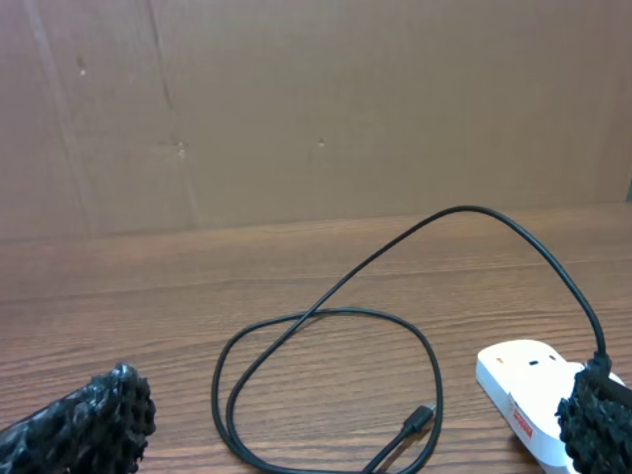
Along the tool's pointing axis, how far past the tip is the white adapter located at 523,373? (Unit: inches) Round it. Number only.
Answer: 7
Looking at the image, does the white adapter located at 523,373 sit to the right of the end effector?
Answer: Yes.
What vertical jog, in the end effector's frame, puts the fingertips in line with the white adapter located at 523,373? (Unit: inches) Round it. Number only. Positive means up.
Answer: -6
